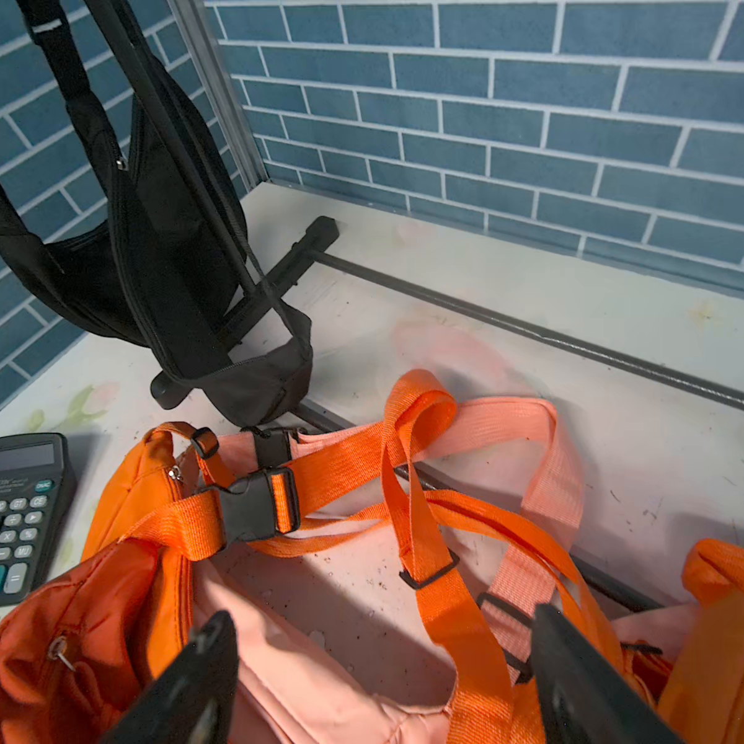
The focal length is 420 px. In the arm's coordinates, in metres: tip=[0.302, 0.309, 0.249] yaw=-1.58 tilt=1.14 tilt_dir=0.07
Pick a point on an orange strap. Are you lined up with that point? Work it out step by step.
Orange strap: pixel (421, 514)
Going straight down, the gripper lands at: (435, 702)
Offset right in the image ≈ 0.002 m
Offset up in the image ≈ 0.097 m
Image right, in the arm's axes = (cos(yaw), sin(yaw)) = (cos(-1.58), sin(-1.58)) = (-0.009, -1.000)
Image up, in the arm's axes = (-sin(yaw), cos(yaw)) = (1.000, -0.009)
Move = offset right × image right + offset up × image up = 0.002 × (-0.009, -1.000) + 0.097 × (1.000, -0.009) = (0.097, -0.003) m
Goal = tip + move = (0.302, 0.309) + (0.097, -0.003) = (0.399, 0.306) m
Length of the move = √(0.097² + (-0.003)²) = 0.097 m
Lined up (within 0.02 m)? 0.097 ≥ 0.02, so no
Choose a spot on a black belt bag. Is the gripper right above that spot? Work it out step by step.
Black belt bag: pixel (266, 386)
Going straight down, the gripper lands at: (435, 702)
Offset right in the image ≈ -0.099 m
Offset up in the image ≈ 0.165 m
Image right, in the arm's axes = (cos(yaw), sin(yaw)) = (cos(-1.58), sin(-1.58)) = (-0.009, -1.000)
Image up, in the arm's axes = (-sin(yaw), cos(yaw)) = (1.000, -0.009)
Move = offset right × image right + offset up × image up = -0.099 × (-0.009, -1.000) + 0.165 × (1.000, -0.009) = (0.166, 0.098) m
Goal = tip + move = (0.302, 0.309) + (0.166, 0.098) = (0.468, 0.407) m
Length of the move = √(0.166² + 0.098²) = 0.193 m
Lined up (within 0.02 m)? 0.193 ≥ 0.02, so no
